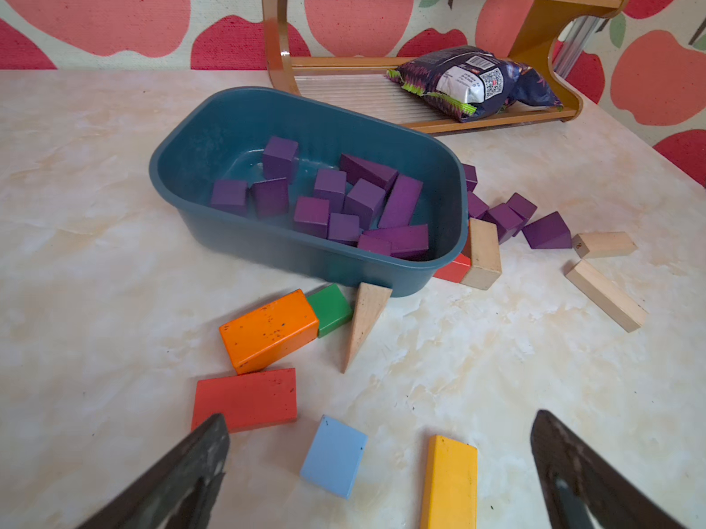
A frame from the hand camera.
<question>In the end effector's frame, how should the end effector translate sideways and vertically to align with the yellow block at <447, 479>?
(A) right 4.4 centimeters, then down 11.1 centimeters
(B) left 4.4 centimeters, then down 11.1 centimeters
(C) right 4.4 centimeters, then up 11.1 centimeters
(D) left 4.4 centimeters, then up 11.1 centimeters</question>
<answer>A</answer>
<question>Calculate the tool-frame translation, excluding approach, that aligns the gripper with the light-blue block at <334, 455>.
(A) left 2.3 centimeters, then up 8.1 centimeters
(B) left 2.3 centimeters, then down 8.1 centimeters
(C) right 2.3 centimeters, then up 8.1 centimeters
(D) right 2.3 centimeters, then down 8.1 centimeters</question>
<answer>B</answer>
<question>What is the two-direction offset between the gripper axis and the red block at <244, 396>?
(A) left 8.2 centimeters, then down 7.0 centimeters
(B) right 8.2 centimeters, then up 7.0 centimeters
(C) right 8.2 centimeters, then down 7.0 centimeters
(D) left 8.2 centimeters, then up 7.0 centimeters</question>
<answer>A</answer>
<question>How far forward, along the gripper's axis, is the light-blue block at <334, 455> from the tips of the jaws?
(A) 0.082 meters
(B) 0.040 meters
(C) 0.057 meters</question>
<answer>B</answer>
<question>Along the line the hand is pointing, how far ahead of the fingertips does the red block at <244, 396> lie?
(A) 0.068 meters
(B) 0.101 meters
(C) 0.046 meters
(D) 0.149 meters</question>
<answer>A</answer>
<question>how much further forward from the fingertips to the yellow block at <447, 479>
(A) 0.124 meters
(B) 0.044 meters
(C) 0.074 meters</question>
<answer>B</answer>
